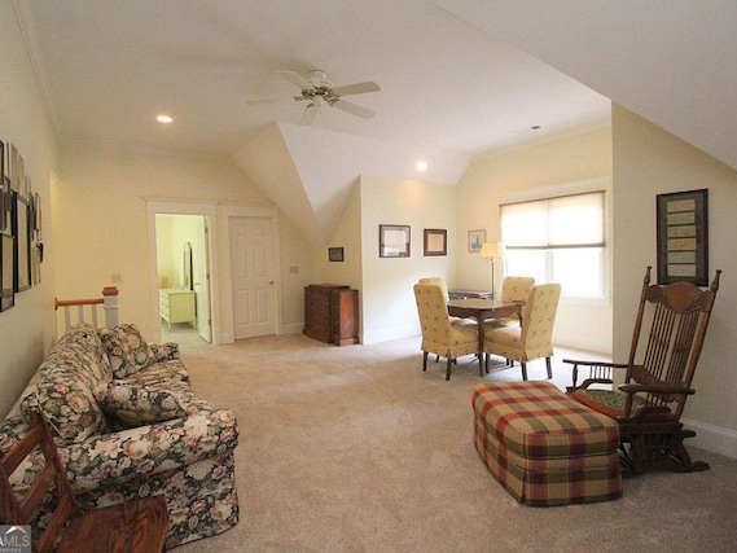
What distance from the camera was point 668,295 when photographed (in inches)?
93.7

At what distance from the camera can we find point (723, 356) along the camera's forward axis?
2.42 m

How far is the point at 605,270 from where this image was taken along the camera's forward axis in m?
4.74

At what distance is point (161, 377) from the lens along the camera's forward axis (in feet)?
9.35

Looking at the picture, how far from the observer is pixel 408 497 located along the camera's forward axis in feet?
6.73

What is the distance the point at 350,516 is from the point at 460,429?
1197 mm

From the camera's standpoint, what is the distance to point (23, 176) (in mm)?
2371

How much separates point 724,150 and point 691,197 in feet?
1.51

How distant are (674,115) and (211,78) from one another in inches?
128

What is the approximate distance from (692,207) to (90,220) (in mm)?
6073

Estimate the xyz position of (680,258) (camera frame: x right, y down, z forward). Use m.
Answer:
(2.05, -0.12, 2.56)

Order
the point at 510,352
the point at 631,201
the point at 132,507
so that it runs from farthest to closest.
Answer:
the point at 510,352 > the point at 631,201 > the point at 132,507

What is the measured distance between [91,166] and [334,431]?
15.0 ft

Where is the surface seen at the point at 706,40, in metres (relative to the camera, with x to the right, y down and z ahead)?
(1.42, -0.99, 1.64)

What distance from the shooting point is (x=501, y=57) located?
9.77 ft

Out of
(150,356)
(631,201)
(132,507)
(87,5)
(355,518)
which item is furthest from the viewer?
(150,356)

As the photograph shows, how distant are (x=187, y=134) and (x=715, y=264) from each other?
516cm

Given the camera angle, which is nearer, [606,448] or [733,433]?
[606,448]

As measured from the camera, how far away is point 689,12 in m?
1.56

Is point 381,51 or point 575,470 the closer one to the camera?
point 575,470

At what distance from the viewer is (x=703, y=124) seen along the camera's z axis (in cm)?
201

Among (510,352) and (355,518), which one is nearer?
(355,518)

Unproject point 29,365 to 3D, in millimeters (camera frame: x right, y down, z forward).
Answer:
(-2073, 546, 2312)
